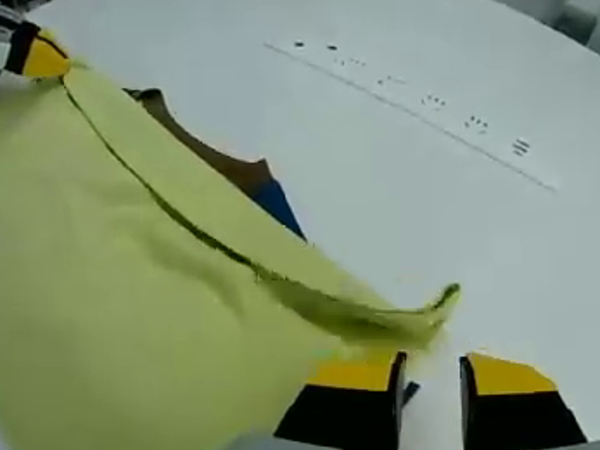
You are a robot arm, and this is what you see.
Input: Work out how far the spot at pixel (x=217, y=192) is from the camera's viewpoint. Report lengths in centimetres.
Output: Roughly 19.2 cm.
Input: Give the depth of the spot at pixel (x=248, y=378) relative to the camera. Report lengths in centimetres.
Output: Roughly 13.8 cm.
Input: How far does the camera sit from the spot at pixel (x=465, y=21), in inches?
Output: Roughly 18.0 in.
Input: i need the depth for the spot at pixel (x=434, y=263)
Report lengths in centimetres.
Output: Roughly 18.2 cm.
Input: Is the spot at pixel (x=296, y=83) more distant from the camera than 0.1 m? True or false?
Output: True.
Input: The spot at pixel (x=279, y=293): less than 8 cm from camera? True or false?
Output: False.
